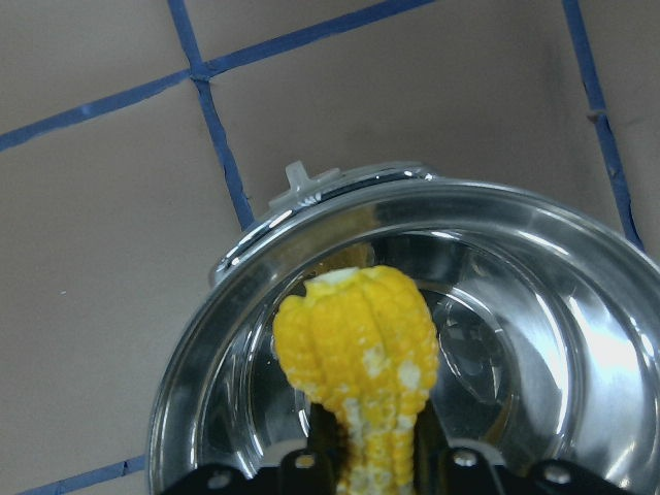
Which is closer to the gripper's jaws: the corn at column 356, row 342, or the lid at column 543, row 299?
corn

